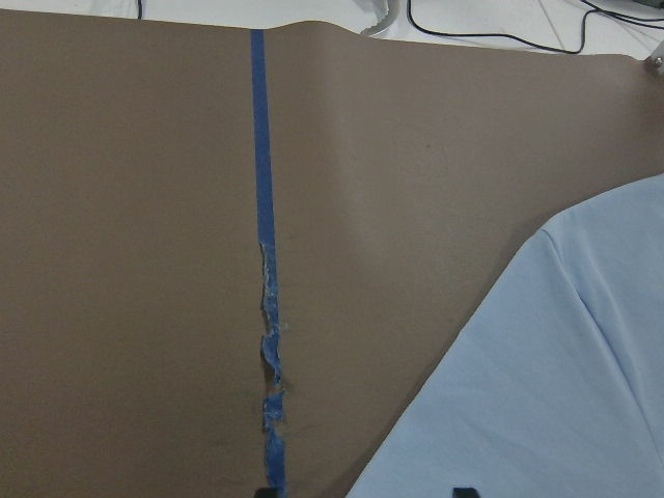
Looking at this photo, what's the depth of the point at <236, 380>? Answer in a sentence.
The camera sees the point at <236, 380> at a depth of 24.6 cm.
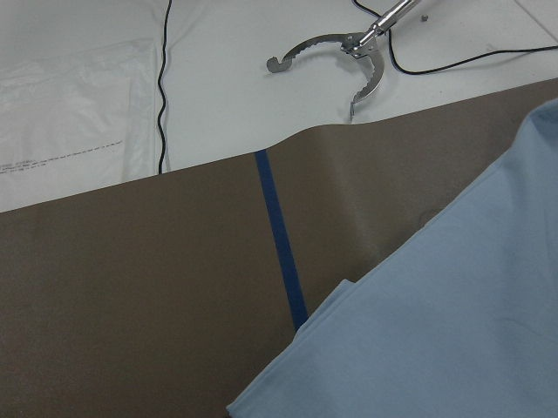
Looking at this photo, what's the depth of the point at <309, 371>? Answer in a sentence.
The camera sees the point at <309, 371> at a depth of 22.9 cm.
